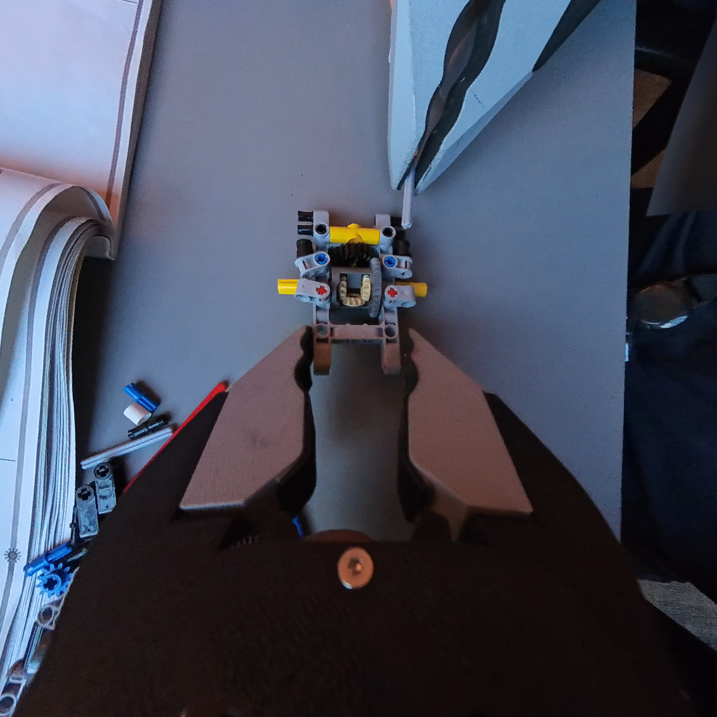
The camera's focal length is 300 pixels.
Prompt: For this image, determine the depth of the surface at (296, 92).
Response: It's roughly 17.2 centimetres from the lens.

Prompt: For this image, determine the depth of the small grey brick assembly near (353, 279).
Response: It's roughly 14.3 centimetres from the lens.

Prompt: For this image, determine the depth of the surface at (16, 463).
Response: It's roughly 12.3 centimetres from the lens.

